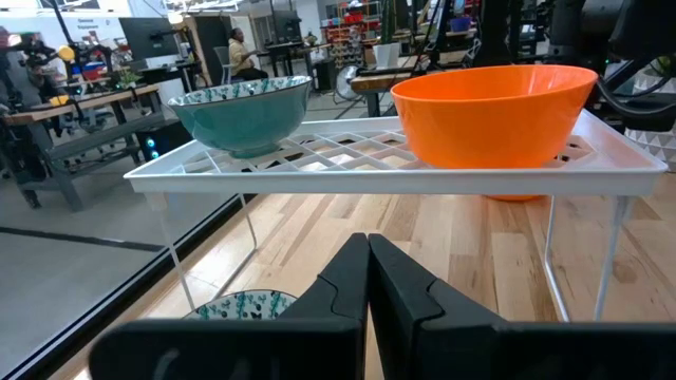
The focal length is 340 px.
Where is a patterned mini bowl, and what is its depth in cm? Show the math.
Pixel: (238, 116)
Opposite edges: (188, 130), (305, 109)
Apparent span = sqrt((305 - 188)^2 + (130 - 109)^2) = 119 px
Physical span ≈ 9.7 cm
Distance from the camera = focal length * physical span / apparent span = 340 * 9.7 / 119 = 27.7 cm
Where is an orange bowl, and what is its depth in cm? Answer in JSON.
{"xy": [489, 116], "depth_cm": 18.0}
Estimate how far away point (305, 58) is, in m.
3.747
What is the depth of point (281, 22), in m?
3.804
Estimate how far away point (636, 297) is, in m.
0.276
